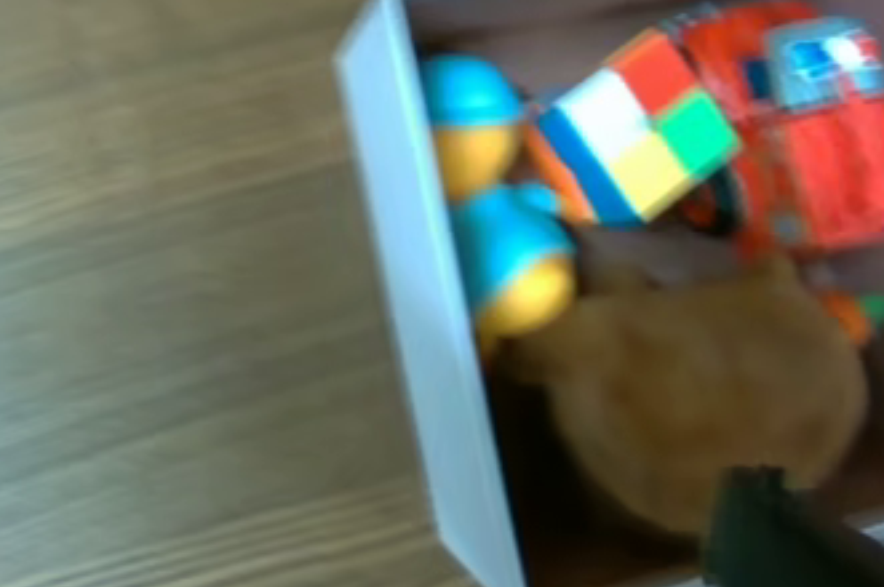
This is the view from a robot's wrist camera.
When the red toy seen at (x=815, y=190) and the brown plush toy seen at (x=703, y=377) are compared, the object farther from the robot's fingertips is the red toy.
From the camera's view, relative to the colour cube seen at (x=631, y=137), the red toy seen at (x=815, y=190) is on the right.
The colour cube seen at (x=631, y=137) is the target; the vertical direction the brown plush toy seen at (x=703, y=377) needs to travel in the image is up.
